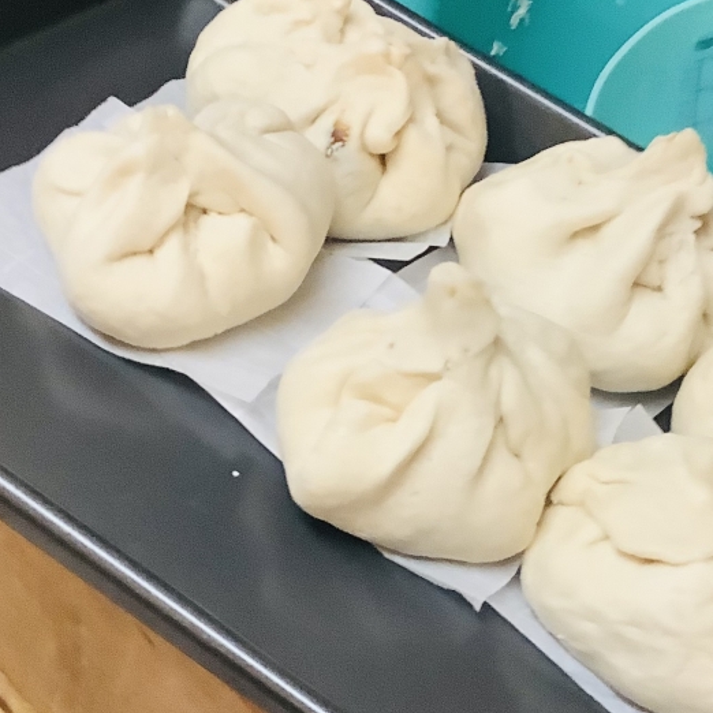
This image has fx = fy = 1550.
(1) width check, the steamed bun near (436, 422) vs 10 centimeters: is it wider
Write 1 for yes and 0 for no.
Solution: 0
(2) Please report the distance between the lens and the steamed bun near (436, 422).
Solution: 398 millimeters
